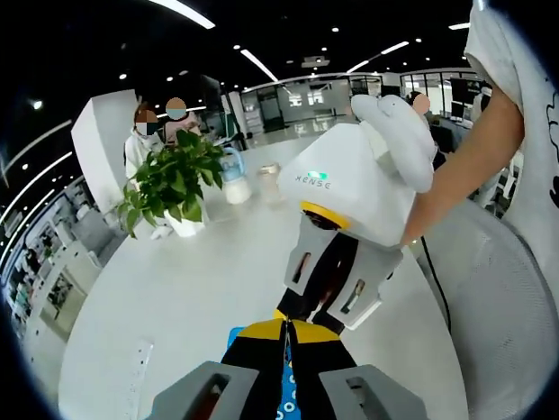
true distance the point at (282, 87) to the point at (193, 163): 5518 mm
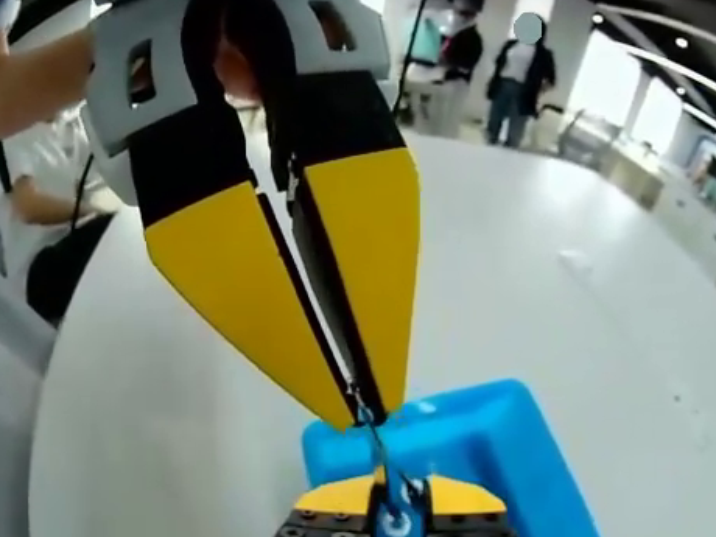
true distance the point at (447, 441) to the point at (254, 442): 121 mm
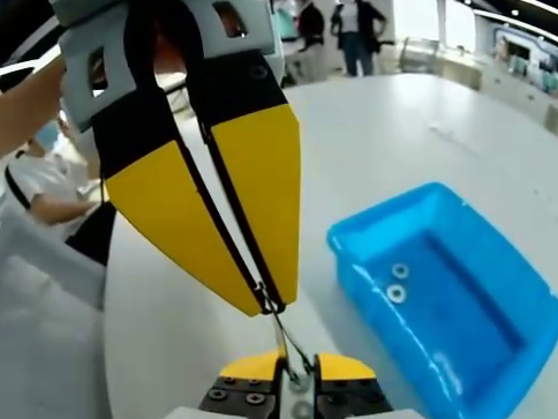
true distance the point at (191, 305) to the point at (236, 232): 93 mm
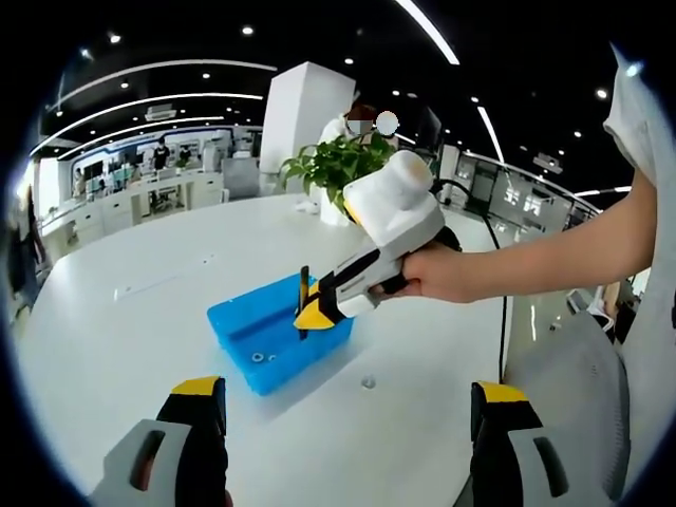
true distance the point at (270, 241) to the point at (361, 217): 464 mm
